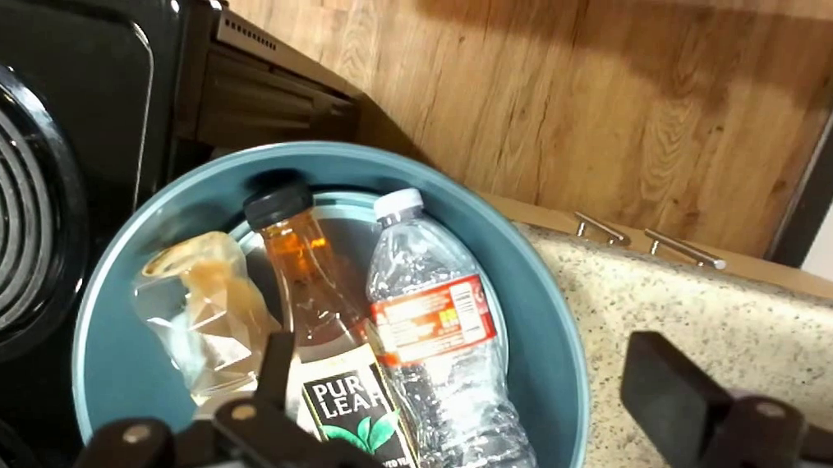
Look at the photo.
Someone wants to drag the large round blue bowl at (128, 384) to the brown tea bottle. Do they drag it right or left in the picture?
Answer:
right
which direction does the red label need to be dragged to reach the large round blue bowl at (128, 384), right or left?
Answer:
left
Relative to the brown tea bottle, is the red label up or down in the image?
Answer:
up
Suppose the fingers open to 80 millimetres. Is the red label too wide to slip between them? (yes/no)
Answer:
no
